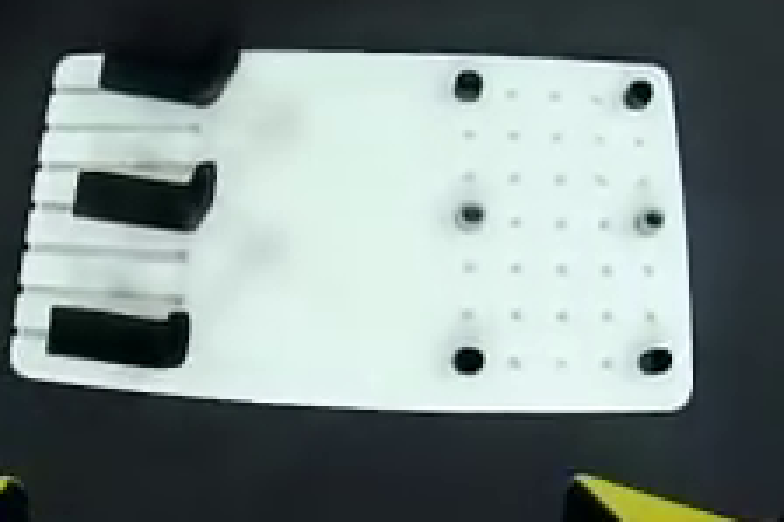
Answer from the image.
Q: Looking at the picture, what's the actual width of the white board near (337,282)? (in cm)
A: 15.7 centimeters.
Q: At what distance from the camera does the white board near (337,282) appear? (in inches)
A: 12.1 inches.
